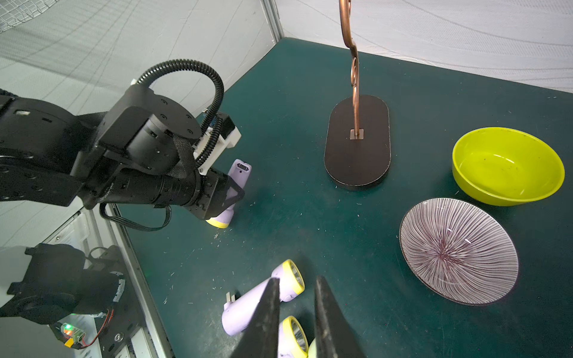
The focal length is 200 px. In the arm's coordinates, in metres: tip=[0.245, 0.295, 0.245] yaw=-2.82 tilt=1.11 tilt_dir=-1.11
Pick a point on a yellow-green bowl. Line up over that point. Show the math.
Yellow-green bowl: at (508, 169)
Where the gripper would land: (338, 318)
Error right in the picture ≈ 0.281 m
Error up in the picture ≈ 0.177 m
Picture right, in the arm's axes = (cos(yaw), sin(yaw)) = (cos(-2.82), sin(-2.82)) = (-0.949, -0.316)
Picture up, in the arm's axes = (-sin(yaw), cos(yaw)) = (0.316, -0.949)
Move = error right × picture right + error up × picture up = 0.281 × (-0.949, -0.316) + 0.177 × (0.316, -0.949) = (-0.211, -0.257) m
New position = tip + move = (0.245, 0.295) + (-0.211, -0.257) = (0.034, 0.038) m
Distance to move = √((-0.211)² + (-0.257)²) = 0.333 m
Lined up before moving (within 0.02 m)? 0.333 ≥ 0.02, so no
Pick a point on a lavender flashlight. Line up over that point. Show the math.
Lavender flashlight: at (239, 310)
Where the gripper would land: (338, 318)
Error right in the picture ≈ -0.135 m
Error up in the picture ≈ 0.007 m
Picture right, in the arm's axes = (cos(yaw), sin(yaw)) = (cos(-2.82), sin(-2.82)) = (-0.949, -0.316)
Picture up, in the arm's axes = (-sin(yaw), cos(yaw)) = (0.316, -0.949)
Move = error right × picture right + error up × picture up = -0.135 × (-0.949, -0.316) + 0.007 × (0.316, -0.949) = (0.130, 0.036) m
New position = tip + move = (0.245, 0.295) + (0.130, 0.036) = (0.375, 0.331) m
Distance to move = √(0.130² + 0.036²) = 0.135 m
Lined up before moving (within 0.02 m)? 0.135 ≥ 0.02, so no
